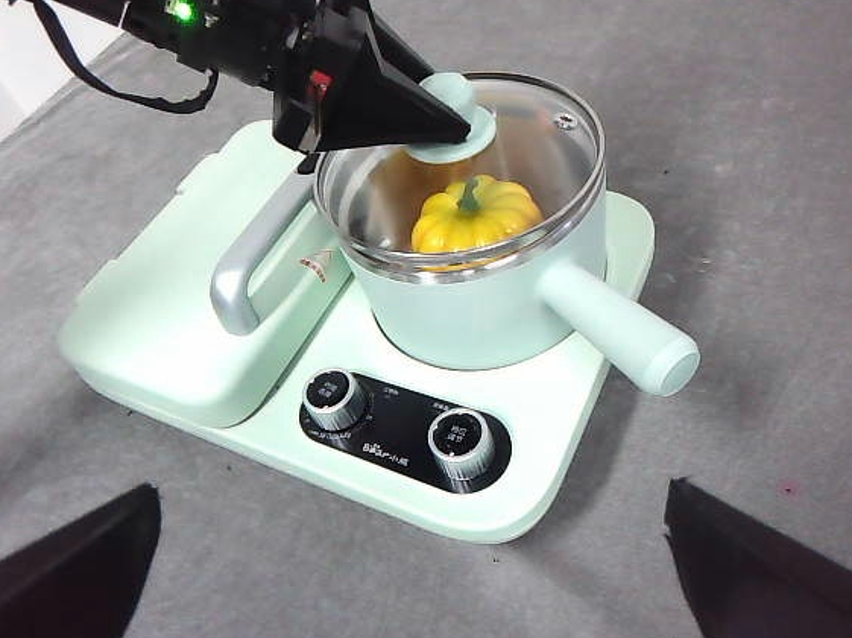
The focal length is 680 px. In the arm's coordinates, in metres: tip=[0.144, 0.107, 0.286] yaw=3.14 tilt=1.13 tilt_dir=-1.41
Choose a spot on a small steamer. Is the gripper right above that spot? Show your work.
Small steamer: pixel (479, 304)
Going straight down, the gripper lands: below the image
Offset right in the image ≈ -0.011 m
Offset up in the image ≈ 0.191 m
Image right, in the arm's axes = (cos(yaw), sin(yaw)) = (cos(3.14), sin(3.14)) = (-1.000, 0.002)
Image up, in the arm's axes = (-sin(yaw), cos(yaw)) = (-0.002, -1.000)
Move = offset right * image right + offset up * image up = -0.011 * (-1.000, 0.002) + 0.191 * (-0.002, -1.000) = (0.011, -0.191) m
New position = tip + move = (0.144, 0.107) + (0.011, -0.191) = (0.155, -0.084) m
Distance to move = sqrt(0.011^2 + (-0.191)^2) = 0.191 m
Lined up (within 0.02 m)? 0.191 >= 0.02, so no
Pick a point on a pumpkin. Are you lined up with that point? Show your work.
Pumpkin: pixel (474, 216)
Going straight down, the gripper lands: below the image
Offset right in the image ≈ -0.008 m
Offset up in the image ≈ 0.257 m
Image right, in the arm's axes = (cos(yaw), sin(yaw)) = (cos(3.14), sin(3.14)) = (-1.000, 0.002)
Image up, in the arm's axes = (-sin(yaw), cos(yaw)) = (-0.002, -1.000)
Move = offset right * image right + offset up * image up = -0.008 * (-1.000, 0.002) + 0.257 * (-0.002, -1.000) = (0.007, -0.257) m
New position = tip + move = (0.144, 0.107) + (0.007, -0.257) = (0.151, -0.150) m
Distance to move = sqrt(0.007^2 + (-0.257)^2) = 0.257 m
Lined up (within 0.02 m)? 0.257 >= 0.02, so no
